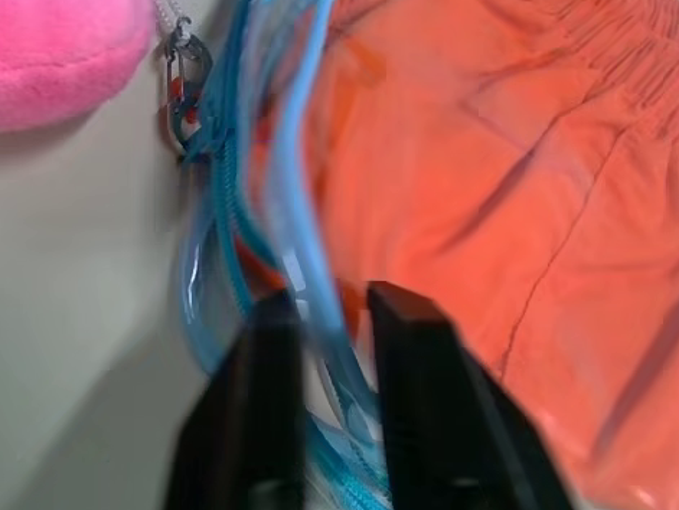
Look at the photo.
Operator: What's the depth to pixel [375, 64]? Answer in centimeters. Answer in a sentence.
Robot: The camera sees pixel [375, 64] at a depth of 14.0 centimeters.
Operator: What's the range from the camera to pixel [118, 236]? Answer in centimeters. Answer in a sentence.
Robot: Seen from the camera, pixel [118, 236] lies at a depth of 11.4 centimeters.
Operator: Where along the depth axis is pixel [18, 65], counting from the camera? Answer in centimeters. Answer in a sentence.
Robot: The depth of pixel [18, 65] is 8.9 centimeters.
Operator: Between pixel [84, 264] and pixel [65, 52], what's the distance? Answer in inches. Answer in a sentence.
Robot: The vector from pixel [84, 264] to pixel [65, 52] has a length of 1.6 inches.
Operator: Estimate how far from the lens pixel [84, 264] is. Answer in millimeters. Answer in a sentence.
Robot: From the lens, pixel [84, 264] is about 108 millimeters away.
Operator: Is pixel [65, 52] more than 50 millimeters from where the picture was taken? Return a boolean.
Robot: true
